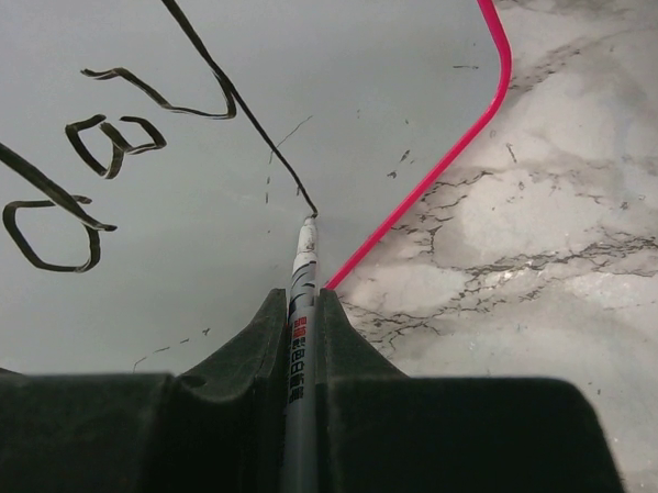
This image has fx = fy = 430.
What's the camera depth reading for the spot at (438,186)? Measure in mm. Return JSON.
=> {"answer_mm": 226}
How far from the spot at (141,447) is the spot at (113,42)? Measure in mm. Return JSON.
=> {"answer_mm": 130}
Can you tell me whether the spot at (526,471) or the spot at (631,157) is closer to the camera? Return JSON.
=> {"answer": "spot at (526,471)"}
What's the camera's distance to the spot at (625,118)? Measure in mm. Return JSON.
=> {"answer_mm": 207}
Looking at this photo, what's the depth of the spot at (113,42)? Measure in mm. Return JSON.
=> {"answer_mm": 125}
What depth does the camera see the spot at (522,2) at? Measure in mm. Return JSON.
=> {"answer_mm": 228}
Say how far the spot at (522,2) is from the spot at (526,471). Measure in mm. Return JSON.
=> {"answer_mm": 263}
